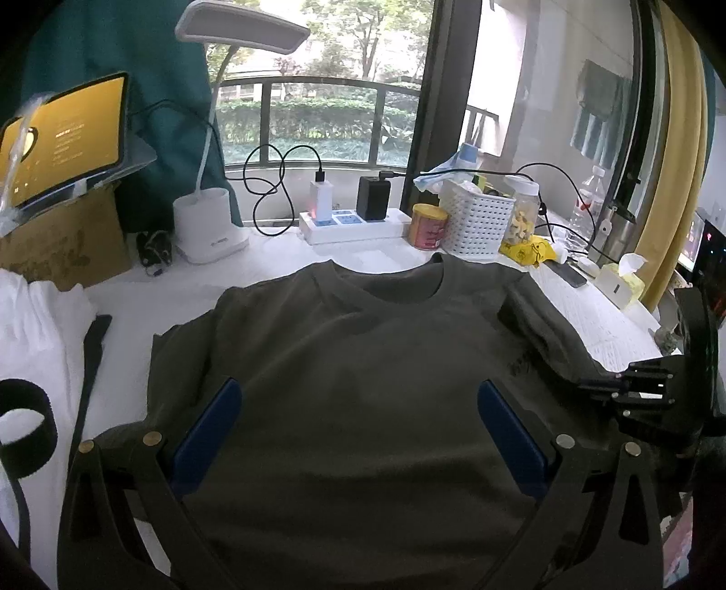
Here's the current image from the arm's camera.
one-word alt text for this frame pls Shirt
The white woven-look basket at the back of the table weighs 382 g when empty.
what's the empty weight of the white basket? 382 g
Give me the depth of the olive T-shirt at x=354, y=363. 22.3 cm.
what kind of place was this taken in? It's indoors at a white table next to a big window with greenery outside.
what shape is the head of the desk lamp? It's a long, flat bar with rounded ends.
